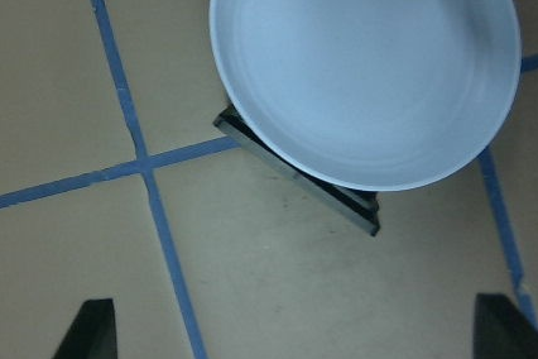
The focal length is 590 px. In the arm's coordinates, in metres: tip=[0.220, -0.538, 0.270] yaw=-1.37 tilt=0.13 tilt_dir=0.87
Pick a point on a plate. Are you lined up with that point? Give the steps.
Plate: pixel (365, 43)
Where the gripper would land: (294, 191)
Gap right in the image ≈ 0.051 m
Gap up in the image ≈ 0.093 m
Image right, in the arm's axes = (cos(yaw), sin(yaw)) = (cos(-1.37), sin(-1.37)) = (0.199, -0.980)
Image up, in the arm's axes = (-sin(yaw), cos(yaw)) = (0.980, 0.199)
Move = gap right × image right + gap up × image up = 0.051 × (0.199, -0.980) + 0.093 × (0.980, 0.199) = (0.101, -0.031) m
Goal = tip + move = (0.220, -0.538) + (0.101, -0.031) = (0.321, -0.569) m
Distance to move = √(0.101² + (-0.031)²) = 0.106 m
Lined up (within 0.02 m)? 0.106 ≥ 0.02, so no
